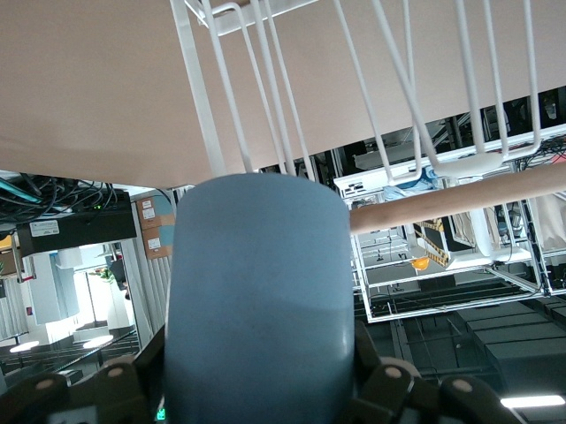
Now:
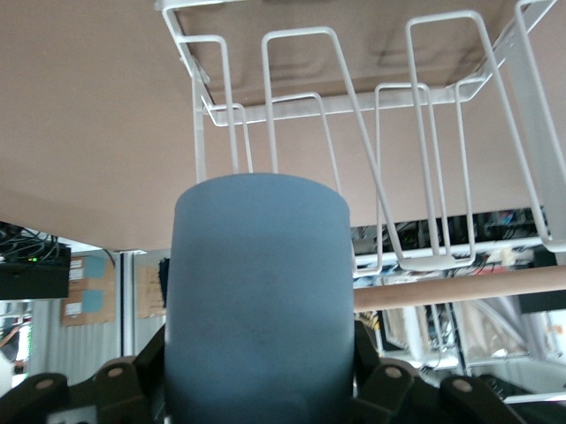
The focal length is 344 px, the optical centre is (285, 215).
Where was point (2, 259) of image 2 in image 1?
[70, 210]
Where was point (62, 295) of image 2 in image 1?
[132, 235]
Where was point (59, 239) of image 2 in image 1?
[114, 186]
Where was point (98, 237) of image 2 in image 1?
[146, 178]
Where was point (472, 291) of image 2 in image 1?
[533, 188]
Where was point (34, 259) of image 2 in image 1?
[98, 206]
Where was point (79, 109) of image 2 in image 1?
[67, 47]
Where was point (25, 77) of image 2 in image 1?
out of view
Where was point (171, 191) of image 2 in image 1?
[197, 121]
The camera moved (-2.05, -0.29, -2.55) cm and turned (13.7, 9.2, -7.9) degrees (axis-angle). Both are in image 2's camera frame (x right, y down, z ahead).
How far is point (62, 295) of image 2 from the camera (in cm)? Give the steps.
In image 1: (132, 235)
Lens distortion: small
With the camera's turn undone = (132, 235) rotated by (-13.7, -9.2, 7.9) degrees = (45, 297)
Parallax in x = 45 − 62 = -17 px
Pixels from centre = 45 − 285 = -240 px
Depth = (focal length × move right − pixels from centre × move ahead) / parallax = (344 × (-2.05) − (-240) × (-2.55)) / (-17) = (-705.2 − 612) / (-17) = -1317.2 / (-17) = 77.5 cm
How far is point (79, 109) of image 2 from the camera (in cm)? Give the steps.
In image 1: (67, 47)
Lens distortion: small
With the camera's turn undone = (67, 47) rotated by (-13.7, -9.2, 7.9) degrees = (29, 95)
Parallax in x = 29 − 79 = -50 px
Pixels from centre = 29 − 285 = -256 px
Depth = (focal length × move right − pixels from centre × move ahead) / parallax = (344 × (-2.05) − (-256) × (-2.55)) / (-50) = (-705.2 − 652.8) / (-50) = -1358 / (-50) = 27.2 cm
